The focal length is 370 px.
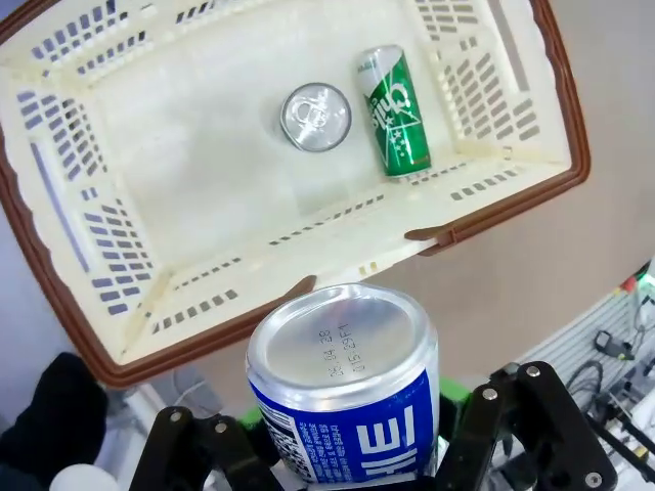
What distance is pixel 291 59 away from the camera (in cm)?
34.8

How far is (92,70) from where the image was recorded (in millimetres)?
274

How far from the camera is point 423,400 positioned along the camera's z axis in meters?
0.095

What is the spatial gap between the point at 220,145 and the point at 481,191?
261 mm

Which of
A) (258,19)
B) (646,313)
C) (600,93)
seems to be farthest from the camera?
(646,313)

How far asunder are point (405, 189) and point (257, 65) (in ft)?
0.661

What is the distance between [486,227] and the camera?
0.756 feet

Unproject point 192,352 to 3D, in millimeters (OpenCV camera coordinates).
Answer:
(-87, 54, 211)

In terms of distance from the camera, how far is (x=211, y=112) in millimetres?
349

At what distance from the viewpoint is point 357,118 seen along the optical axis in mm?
380

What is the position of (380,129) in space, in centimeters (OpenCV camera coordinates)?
(4.6, -13.7, 35.9)

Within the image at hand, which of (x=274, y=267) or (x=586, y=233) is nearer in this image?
(x=274, y=267)

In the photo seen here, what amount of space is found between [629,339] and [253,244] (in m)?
1.056

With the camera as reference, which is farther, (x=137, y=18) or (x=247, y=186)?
(x=247, y=186)

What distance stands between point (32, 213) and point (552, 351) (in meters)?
0.924

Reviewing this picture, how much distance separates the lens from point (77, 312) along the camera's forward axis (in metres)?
0.193

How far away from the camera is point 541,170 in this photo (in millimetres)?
257

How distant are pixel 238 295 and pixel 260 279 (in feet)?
0.071

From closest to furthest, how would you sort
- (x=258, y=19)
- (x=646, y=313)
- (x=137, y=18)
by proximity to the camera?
1. (x=137, y=18)
2. (x=258, y=19)
3. (x=646, y=313)

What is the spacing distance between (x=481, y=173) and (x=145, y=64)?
35.5 centimetres

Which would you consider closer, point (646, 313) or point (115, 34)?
point (115, 34)

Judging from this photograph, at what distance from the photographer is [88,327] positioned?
19.9 centimetres

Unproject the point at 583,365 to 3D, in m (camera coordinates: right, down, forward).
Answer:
(0.655, 0.268, 0.796)
